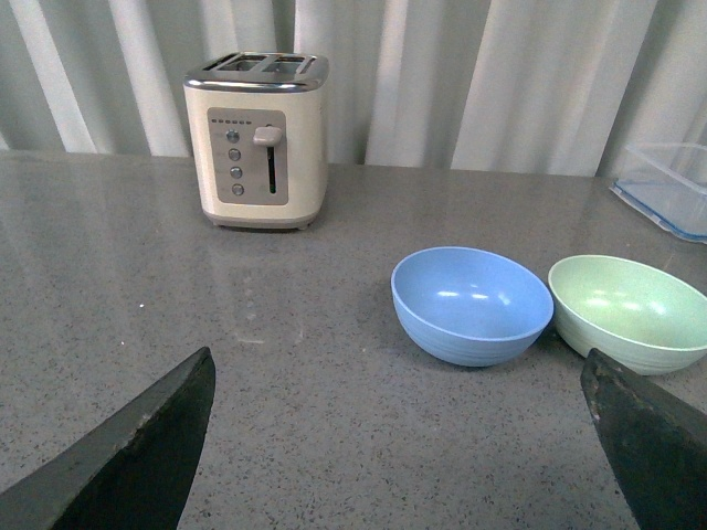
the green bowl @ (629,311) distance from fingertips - 0.400 m
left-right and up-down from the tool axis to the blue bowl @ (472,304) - right: 0.103 m, then down: 0.164 m
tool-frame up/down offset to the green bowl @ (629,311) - down: 0.170 m
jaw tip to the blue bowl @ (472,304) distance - 0.329 m
